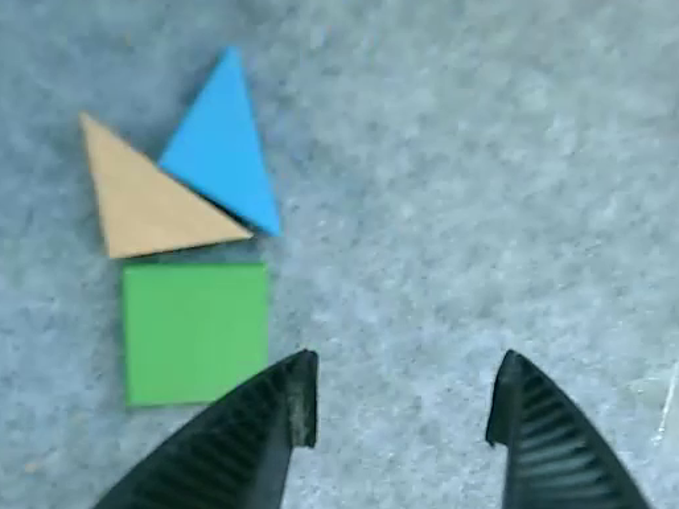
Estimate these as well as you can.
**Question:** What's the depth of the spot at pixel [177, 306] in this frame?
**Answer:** Roughly 15.0 centimeters

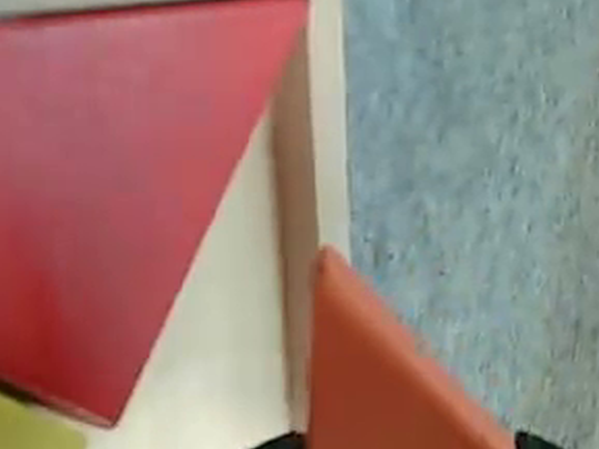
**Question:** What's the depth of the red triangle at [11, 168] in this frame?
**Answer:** Roughly 10.1 centimeters

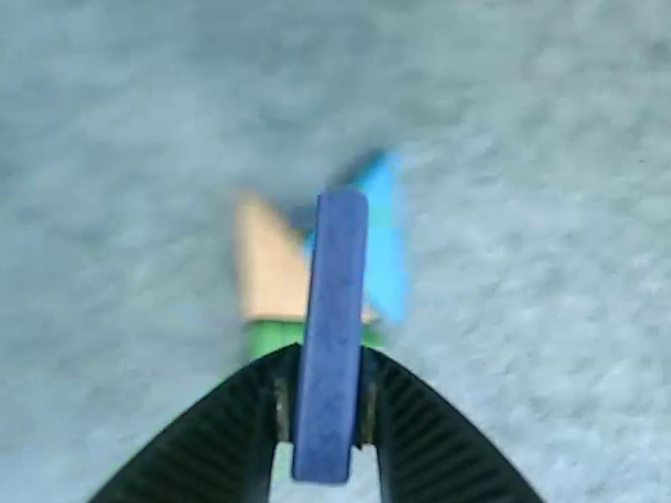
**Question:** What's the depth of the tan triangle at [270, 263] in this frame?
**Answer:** Roughly 16.0 centimeters

